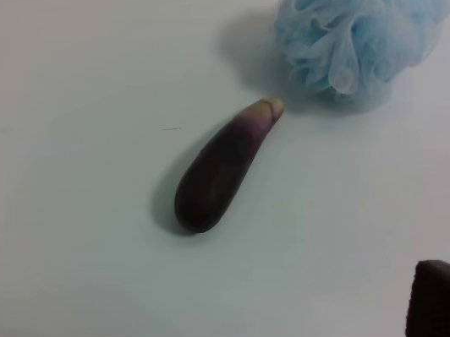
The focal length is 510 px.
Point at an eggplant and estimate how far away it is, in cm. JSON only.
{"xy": [222, 169], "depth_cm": 38.7}
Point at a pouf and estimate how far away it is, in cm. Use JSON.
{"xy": [353, 33], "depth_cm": 40.6}
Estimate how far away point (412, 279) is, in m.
0.395
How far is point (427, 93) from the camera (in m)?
0.489
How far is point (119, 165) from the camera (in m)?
0.434
